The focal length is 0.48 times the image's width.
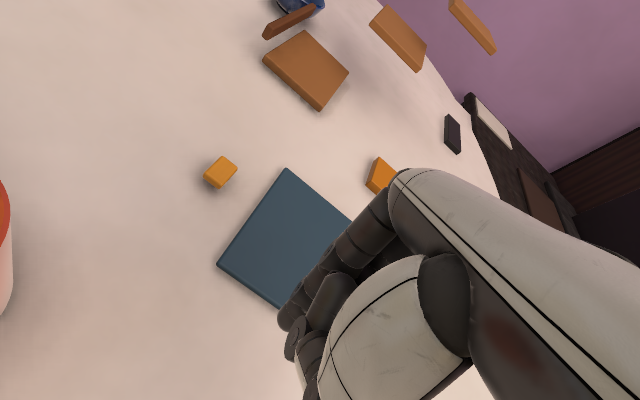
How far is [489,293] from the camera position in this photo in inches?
3.29

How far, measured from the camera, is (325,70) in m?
0.580

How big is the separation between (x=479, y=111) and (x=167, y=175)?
53.38 inches

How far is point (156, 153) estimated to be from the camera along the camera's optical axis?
310mm

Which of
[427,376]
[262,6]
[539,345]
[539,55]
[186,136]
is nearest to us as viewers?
[539,345]

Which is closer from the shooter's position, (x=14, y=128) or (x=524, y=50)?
(x=14, y=128)

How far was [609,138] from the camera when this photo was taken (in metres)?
1.489

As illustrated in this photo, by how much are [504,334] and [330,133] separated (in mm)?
462

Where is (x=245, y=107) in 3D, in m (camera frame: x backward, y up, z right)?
(-0.423, 0.123, -0.099)

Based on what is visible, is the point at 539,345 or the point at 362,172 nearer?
the point at 539,345

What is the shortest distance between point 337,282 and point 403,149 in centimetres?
52.4

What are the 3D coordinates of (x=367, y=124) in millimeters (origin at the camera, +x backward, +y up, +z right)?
(-610, 145, 91)

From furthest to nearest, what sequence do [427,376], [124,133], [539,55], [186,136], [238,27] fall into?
1. [539,55]
2. [238,27]
3. [186,136]
4. [124,133]
5. [427,376]

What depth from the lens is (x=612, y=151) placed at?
1433 mm

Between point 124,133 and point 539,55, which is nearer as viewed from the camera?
point 124,133

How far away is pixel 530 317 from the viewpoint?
0.073 meters

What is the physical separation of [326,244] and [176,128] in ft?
0.683

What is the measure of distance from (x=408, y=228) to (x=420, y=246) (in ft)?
0.044

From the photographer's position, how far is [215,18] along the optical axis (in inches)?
19.15

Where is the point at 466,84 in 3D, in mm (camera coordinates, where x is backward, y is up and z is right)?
(-1533, 556, 705)

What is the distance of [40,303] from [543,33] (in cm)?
175.2

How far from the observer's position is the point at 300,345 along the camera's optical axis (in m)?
0.159

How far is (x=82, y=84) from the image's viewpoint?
30.0cm
